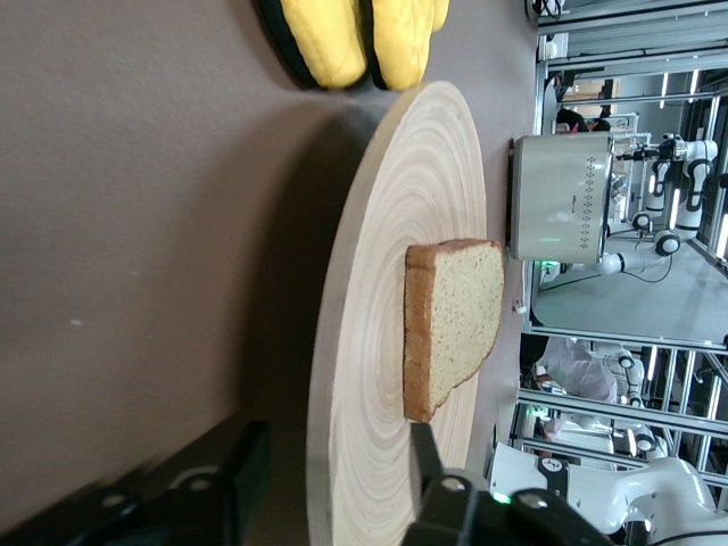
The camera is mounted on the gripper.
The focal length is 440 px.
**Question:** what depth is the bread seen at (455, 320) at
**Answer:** 30.0 cm.

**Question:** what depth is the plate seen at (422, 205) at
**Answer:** 26.5 cm.

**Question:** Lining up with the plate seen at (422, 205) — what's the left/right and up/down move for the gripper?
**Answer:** Right by 4.3 cm, up by 9.7 cm.

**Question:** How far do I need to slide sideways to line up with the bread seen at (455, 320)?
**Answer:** Right by 7.0 cm.

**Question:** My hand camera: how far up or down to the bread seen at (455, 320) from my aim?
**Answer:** Up by 2.2 cm.

